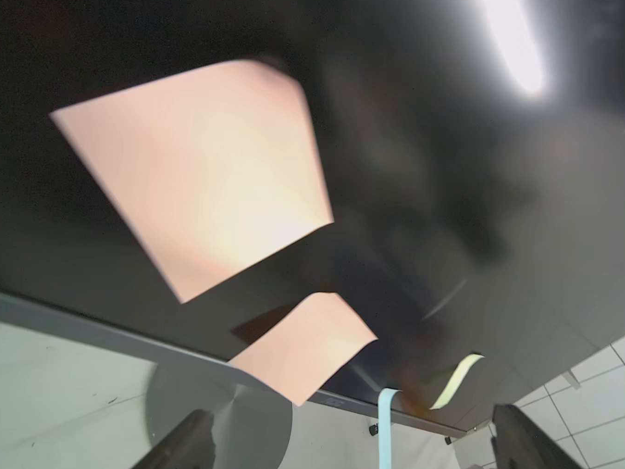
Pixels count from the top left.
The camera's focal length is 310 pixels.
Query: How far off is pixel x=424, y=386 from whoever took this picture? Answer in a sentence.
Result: Pixel x=424, y=386 has a depth from the camera of 31.1 centimetres.
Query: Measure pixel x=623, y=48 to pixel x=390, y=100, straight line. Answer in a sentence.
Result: The direct distance between pixel x=623, y=48 and pixel x=390, y=100 works out to 11.4 centimetres.
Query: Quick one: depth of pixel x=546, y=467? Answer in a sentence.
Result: The distance between the lens and pixel x=546, y=467 is 6.4 centimetres.
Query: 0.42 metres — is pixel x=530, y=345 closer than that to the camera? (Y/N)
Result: Y
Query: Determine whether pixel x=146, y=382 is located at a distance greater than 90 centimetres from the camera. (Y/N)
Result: N
